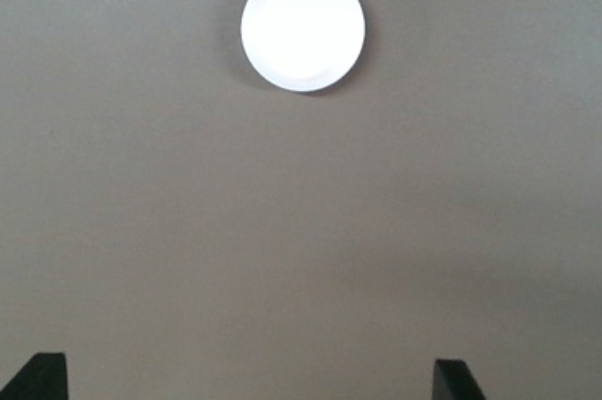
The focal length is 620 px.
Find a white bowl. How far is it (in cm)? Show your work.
Pixel: (305, 29)
Edge pixels: (242, 29), (364, 29)
Size in the image = 364 - 242 = 122 px
Actual size: about 12.2 cm
Depth = focal length * actual size / size in the image = 620 * 12.2 / 122 = 62.0 cm
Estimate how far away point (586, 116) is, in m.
0.651
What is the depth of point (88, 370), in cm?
70.8
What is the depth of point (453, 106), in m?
0.654
